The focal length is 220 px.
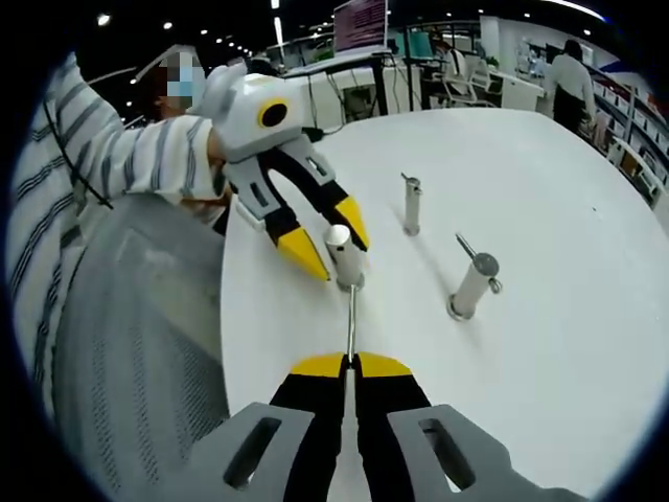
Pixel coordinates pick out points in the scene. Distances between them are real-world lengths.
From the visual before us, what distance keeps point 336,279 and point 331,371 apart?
0.129 meters

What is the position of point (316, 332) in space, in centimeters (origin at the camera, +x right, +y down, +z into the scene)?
(-2.5, 6.6, 18.1)

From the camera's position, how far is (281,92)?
0.412 ft

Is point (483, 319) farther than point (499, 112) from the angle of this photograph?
No

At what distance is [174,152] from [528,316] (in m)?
0.405

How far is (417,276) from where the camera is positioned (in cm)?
19.7

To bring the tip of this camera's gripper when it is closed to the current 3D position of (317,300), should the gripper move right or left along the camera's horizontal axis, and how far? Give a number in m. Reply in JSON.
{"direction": "left", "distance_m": 0.030}

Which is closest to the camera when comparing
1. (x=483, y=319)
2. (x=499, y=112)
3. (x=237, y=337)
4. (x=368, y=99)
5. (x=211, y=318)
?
(x=483, y=319)

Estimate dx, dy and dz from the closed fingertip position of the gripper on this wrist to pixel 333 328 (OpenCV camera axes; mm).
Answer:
(-14, 0, 55)

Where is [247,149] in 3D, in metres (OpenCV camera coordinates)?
(-0.081, -0.088, 0.155)

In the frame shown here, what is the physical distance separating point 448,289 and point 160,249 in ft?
1.031

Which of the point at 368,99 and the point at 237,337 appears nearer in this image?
the point at 237,337

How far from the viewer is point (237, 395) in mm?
150

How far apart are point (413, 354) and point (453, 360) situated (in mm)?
33

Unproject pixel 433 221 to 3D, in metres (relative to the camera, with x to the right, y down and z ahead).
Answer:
(0.099, -0.039, 0.235)

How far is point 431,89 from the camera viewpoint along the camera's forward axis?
63.25 inches

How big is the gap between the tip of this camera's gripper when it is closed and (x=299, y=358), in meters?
0.065

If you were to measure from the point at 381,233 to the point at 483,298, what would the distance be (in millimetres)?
126

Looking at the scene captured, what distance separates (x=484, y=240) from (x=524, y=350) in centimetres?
12.5

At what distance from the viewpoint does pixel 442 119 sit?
43.7cm

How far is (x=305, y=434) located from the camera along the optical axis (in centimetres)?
4.3

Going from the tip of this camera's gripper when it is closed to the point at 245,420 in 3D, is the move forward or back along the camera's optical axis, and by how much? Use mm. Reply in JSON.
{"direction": "back", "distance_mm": 80}

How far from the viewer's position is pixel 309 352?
170mm

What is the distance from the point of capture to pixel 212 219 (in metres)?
0.651

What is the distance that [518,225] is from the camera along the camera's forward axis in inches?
8.22

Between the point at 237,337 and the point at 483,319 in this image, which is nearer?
the point at 483,319

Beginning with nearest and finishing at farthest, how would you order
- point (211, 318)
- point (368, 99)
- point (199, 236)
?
1. point (211, 318)
2. point (199, 236)
3. point (368, 99)
